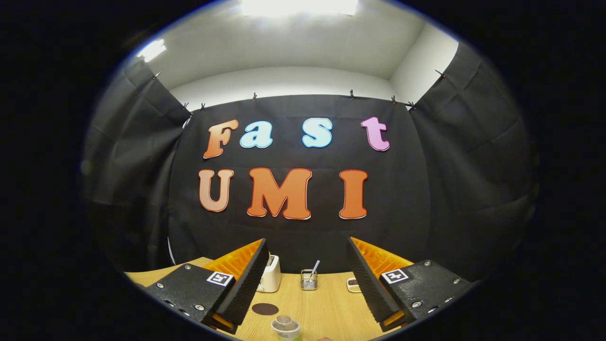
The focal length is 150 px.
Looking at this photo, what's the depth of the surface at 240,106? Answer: ~107.9 cm
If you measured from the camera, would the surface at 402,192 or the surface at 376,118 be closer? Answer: the surface at 402,192
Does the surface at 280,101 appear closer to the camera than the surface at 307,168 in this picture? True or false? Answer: false
